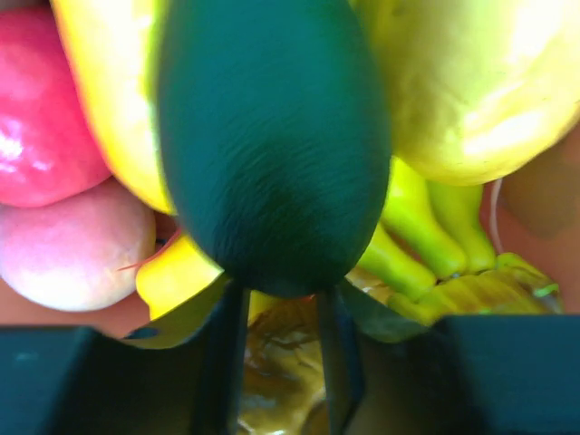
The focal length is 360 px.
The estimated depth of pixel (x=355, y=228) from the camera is 93mm.
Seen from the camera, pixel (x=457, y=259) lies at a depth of 128mm.
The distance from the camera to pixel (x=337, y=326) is 81mm.
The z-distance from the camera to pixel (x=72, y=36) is 95mm.
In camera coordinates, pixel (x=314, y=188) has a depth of 85mm.
